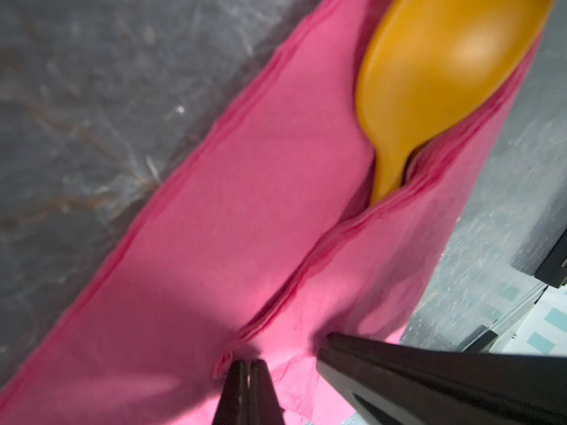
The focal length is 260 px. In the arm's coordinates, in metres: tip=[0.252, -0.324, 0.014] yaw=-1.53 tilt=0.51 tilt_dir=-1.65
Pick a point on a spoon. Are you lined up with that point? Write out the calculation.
Spoon: at (448, 47)
Spot straight below the gripper: (244, 378)
Offset right in the picture ≈ 0.048 m
Offset up in the picture ≈ 0.095 m
Picture right, in the arm's axes = (cos(yaw), sin(yaw)) = (cos(-1.53), sin(-1.53)) = (0.041, -0.999)
Picture up, in the arm's axes = (-sin(yaw), cos(yaw)) = (0.999, 0.041)
Move = offset right × picture right + offset up × picture up = 0.048 × (0.041, -0.999) + 0.095 × (0.999, 0.041) = (0.097, -0.044) m
New position = tip + move = (0.252, -0.324) + (0.097, -0.044) = (0.349, -0.368) m
Distance to move = √(0.097² + (-0.044)²) = 0.107 m
Lined up (within 0.02 m)? 0.107 ≥ 0.02, so no
